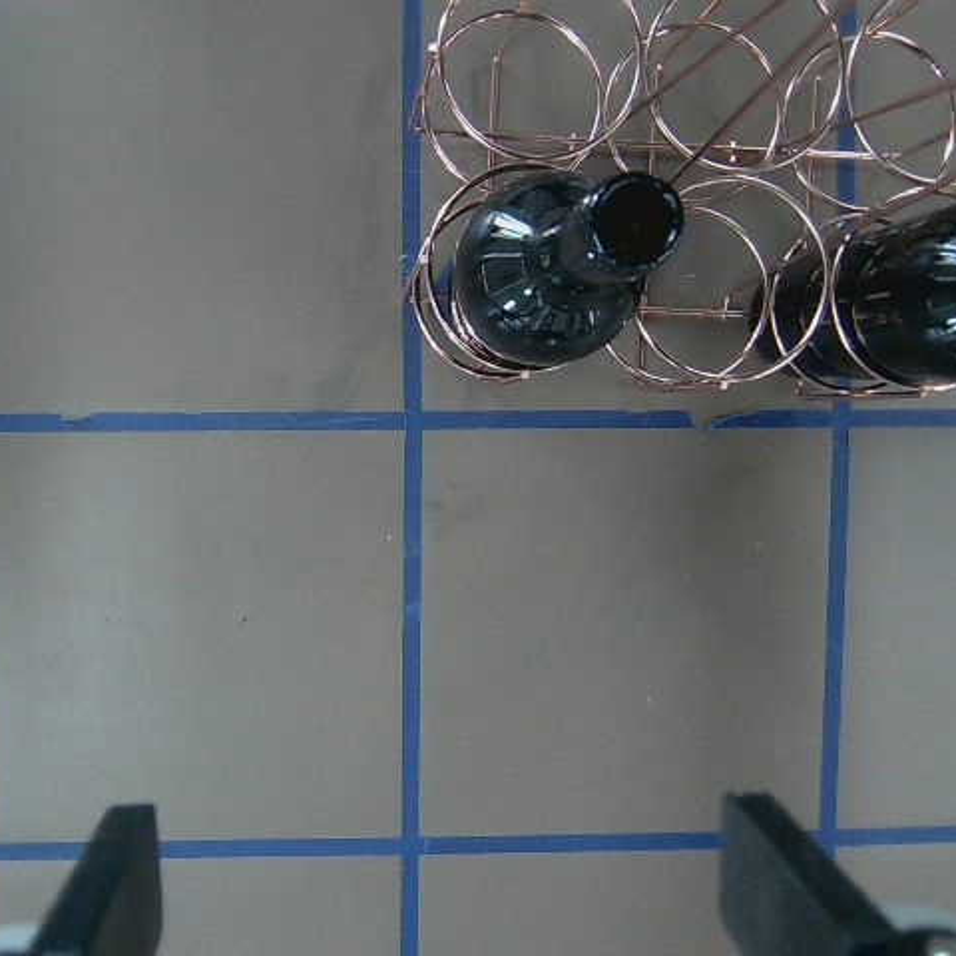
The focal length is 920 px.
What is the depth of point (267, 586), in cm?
50.8
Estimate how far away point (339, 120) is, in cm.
49.3
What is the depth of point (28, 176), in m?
0.490
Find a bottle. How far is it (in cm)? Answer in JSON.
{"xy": [556, 253], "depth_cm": 29.3}
